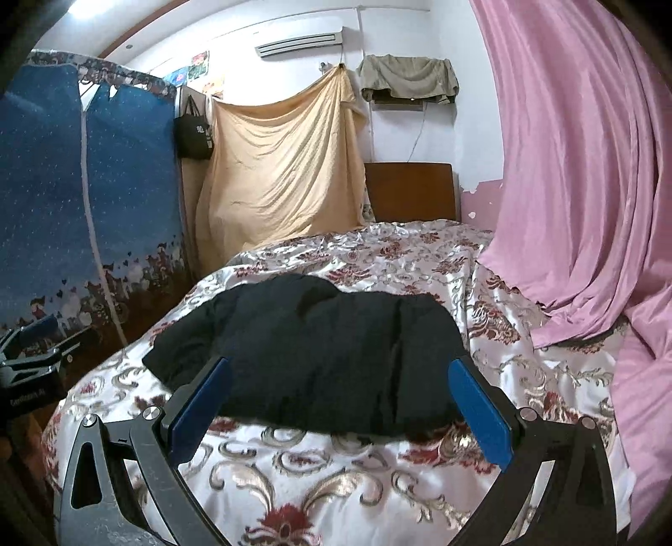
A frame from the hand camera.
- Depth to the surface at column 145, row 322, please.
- About 100.0 centimeters from the camera.
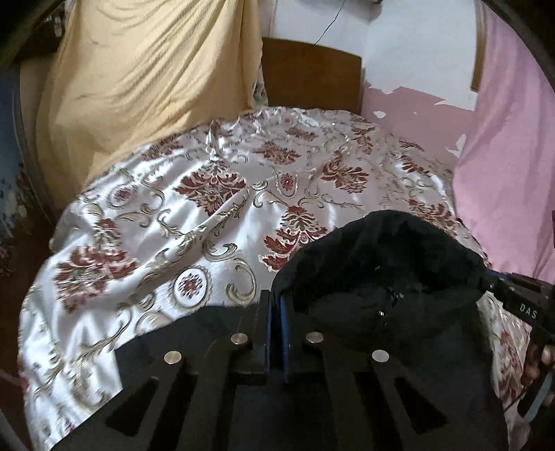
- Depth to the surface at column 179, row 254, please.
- About 29.6 centimeters from the camera.
